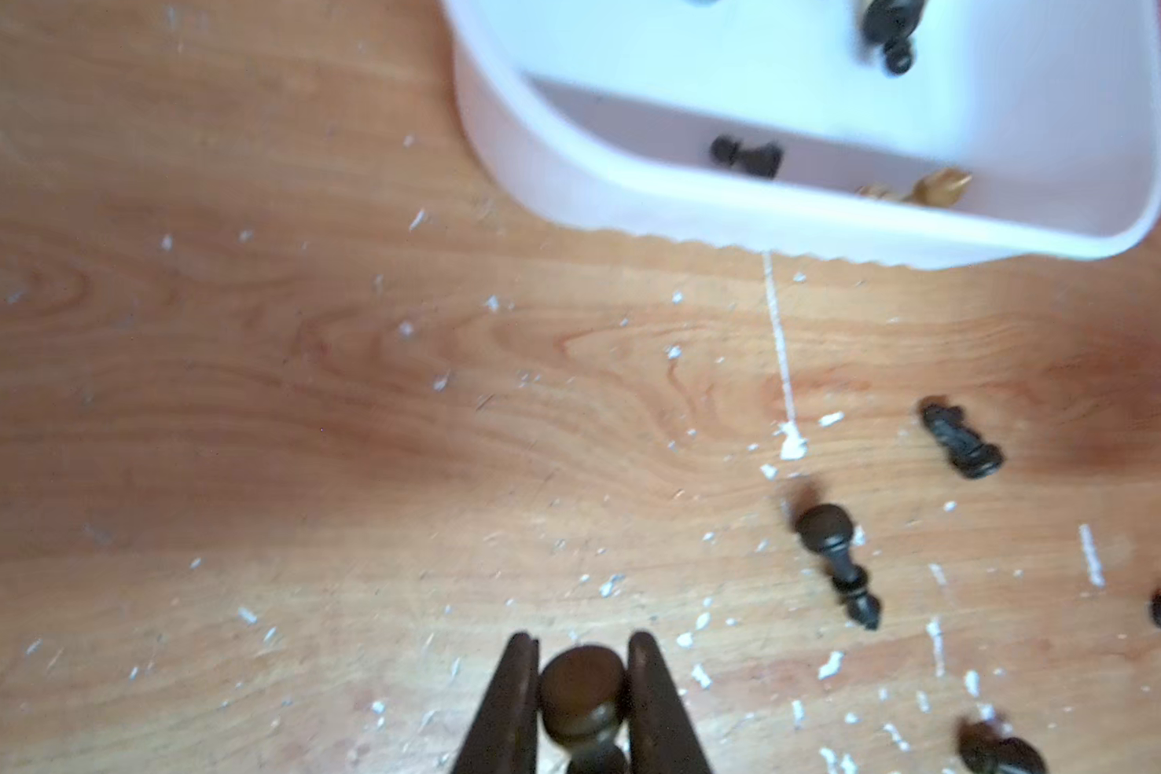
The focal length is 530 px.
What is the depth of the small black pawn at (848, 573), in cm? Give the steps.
True span ≈ 4.7 cm
Opposite edges: (815, 506), (876, 628)
Apparent span = √((876 − 815)² + (628 − 506)²) = 136 px
Distance = focal length × true span / apparent span = 530 × 4.7 / 136 = 18.3 cm
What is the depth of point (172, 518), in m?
0.135
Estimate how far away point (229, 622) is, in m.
0.137
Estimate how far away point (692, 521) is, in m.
0.181
